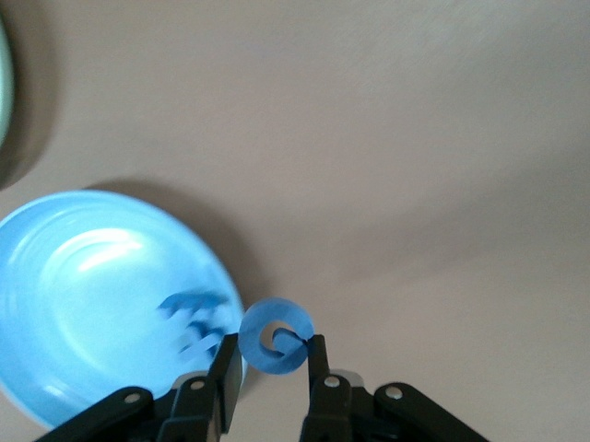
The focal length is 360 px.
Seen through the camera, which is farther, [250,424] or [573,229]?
[250,424]

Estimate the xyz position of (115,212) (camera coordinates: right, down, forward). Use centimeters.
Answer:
(-12.1, -0.7, 23.6)

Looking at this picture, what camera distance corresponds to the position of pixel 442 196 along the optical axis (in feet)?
0.738

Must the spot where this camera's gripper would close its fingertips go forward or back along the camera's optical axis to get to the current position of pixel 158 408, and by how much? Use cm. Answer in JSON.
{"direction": "back", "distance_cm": 5.4}

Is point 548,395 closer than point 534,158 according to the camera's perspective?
No

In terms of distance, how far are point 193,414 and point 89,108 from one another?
8.55 inches

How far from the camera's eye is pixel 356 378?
16.6cm

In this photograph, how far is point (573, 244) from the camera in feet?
0.734

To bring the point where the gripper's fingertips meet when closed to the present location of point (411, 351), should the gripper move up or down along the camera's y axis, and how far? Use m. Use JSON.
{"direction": "down", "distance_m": 0.032}

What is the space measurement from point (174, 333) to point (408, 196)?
0.193m

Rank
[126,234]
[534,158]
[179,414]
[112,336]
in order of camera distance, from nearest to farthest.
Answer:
[179,414]
[534,158]
[126,234]
[112,336]

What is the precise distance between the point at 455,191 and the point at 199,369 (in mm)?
224

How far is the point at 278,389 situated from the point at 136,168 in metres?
0.191

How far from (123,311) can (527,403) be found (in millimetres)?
302

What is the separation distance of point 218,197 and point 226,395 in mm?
142

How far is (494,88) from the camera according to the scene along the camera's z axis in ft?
0.681

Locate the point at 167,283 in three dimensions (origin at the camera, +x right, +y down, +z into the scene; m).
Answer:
(-0.093, 0.044, 0.254)

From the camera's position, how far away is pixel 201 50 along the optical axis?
0.717ft

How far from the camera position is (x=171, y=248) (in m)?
0.245

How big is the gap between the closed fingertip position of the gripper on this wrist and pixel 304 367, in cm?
11.0

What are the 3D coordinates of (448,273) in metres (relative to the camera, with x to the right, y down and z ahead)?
(0.101, 0.034, 0.236)

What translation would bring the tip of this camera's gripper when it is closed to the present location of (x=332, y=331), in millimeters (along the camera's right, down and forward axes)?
(36, 18, 90)

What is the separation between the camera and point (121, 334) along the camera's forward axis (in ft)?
0.885

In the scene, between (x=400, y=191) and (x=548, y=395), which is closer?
(x=400, y=191)

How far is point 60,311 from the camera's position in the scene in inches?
10.61

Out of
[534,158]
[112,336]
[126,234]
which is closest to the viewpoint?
[534,158]

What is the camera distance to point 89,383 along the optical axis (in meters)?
0.281
